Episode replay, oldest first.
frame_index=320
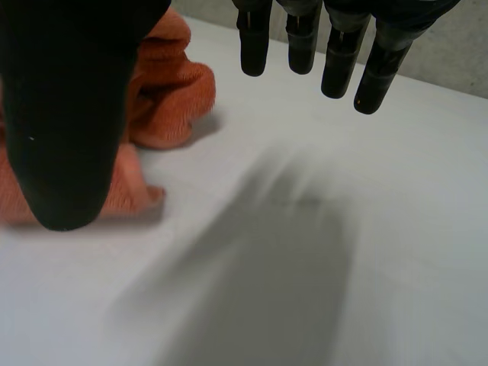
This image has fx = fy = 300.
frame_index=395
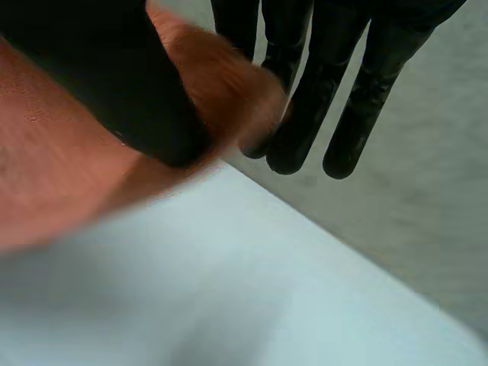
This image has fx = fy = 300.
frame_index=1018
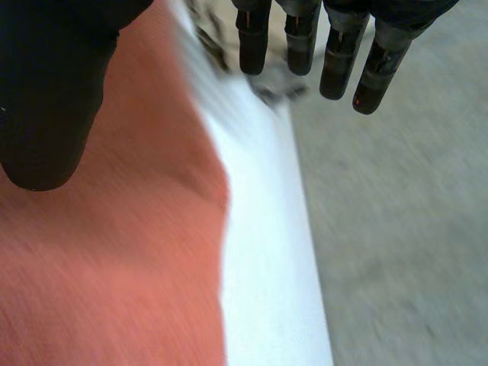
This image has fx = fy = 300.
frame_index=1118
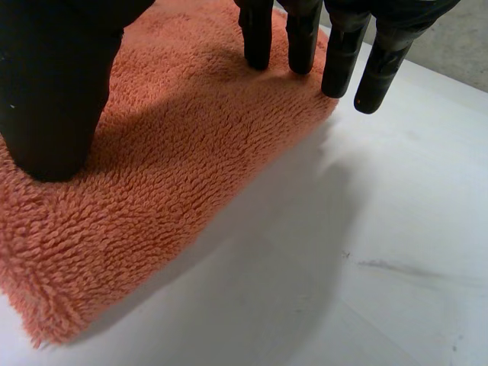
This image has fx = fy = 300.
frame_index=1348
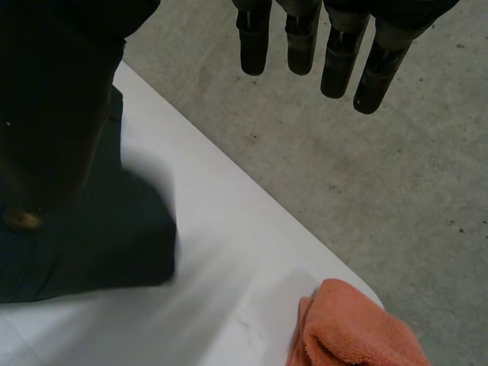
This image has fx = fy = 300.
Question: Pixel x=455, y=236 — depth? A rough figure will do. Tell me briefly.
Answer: Roughly 58 centimetres.

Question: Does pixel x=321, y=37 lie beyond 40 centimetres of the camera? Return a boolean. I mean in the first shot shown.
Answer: True

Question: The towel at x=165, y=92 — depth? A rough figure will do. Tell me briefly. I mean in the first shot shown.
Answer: Depth: 26 centimetres.

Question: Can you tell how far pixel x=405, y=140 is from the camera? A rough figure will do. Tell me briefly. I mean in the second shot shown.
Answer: Roughly 56 centimetres.

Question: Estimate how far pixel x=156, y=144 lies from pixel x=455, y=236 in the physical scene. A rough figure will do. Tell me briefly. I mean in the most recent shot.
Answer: Estimated: 59 centimetres.

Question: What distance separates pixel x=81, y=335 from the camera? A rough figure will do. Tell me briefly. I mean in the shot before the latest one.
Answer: Approximately 9 centimetres.

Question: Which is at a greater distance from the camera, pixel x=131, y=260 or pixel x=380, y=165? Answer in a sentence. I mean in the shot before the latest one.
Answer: It's pixel x=380, y=165.

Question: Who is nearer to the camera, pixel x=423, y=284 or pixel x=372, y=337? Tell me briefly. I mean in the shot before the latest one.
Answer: Pixel x=372, y=337, I think.

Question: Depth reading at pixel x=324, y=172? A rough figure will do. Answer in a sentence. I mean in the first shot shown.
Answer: Pixel x=324, y=172 sits about 27 centimetres away.

